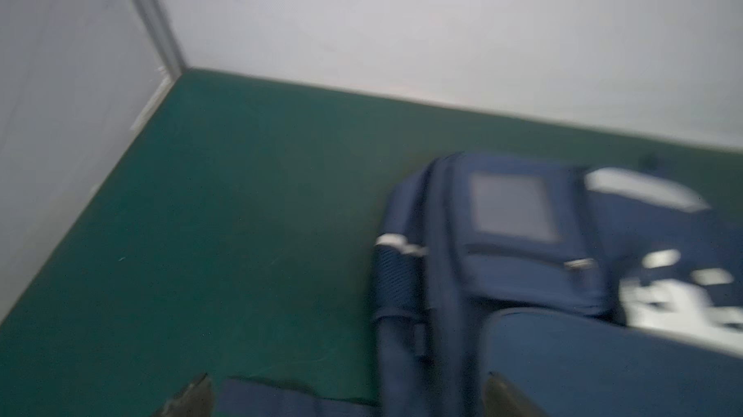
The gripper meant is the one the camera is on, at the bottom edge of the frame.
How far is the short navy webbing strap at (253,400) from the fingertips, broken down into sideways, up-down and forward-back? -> left: 3 inches, down: 6 inches, forward: 4 inches
